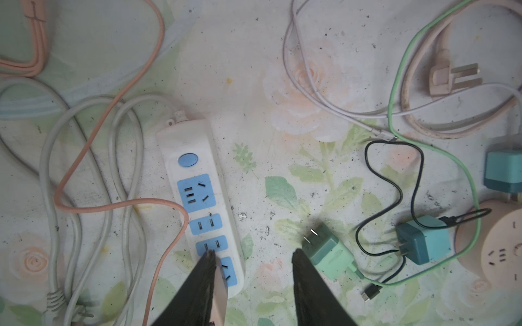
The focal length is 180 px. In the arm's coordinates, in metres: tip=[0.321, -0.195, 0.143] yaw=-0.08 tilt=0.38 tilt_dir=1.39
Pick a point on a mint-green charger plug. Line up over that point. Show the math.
Mint-green charger plug: at (328, 254)
Going straight down, the gripper lands at: (248, 192)
Gap right in the image ~ 0.091 m
Gap up in the image ~ -0.063 m
Image right, in the arm's axes = (cos(yaw), sin(yaw)) = (cos(-0.08), sin(-0.08)) = (0.997, -0.080)
Image up, in the arm's axes = (-sin(yaw), cos(yaw)) = (0.080, 0.997)
Move = gap right * image right + gap up * image up = 0.091 * (0.997, -0.080) + (-0.063) * (0.080, 0.997) = (0.086, -0.070) m
New position = tip + move = (0.321, -0.195) + (0.086, -0.070) = (0.407, -0.265) m
Length of the move = sqrt(0.086**2 + (-0.070)**2) = 0.111 m
Lined up before moving (within 0.02 m)? 0.111 >= 0.02, so no
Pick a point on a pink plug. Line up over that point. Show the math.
Pink plug: at (221, 299)
Going straight down, the gripper lands at: (248, 192)
Gap right in the image ~ -0.025 m
Gap up in the image ~ -0.083 m
Image right, in the arm's axes = (cos(yaw), sin(yaw)) = (cos(-0.08), sin(-0.08)) = (0.997, -0.080)
Image up, in the arm's axes = (-sin(yaw), cos(yaw)) = (0.080, 0.997)
Move = gap right * image right + gap up * image up = -0.025 * (0.997, -0.080) + (-0.083) * (0.080, 0.997) = (-0.032, -0.081) m
New position = tip + move = (0.321, -0.195) + (-0.032, -0.081) = (0.289, -0.276) m
Length of the move = sqrt((-0.032)**2 + (-0.081)**2) = 0.087 m
Lined up before moving (within 0.02 m)? 0.087 >= 0.02, so no
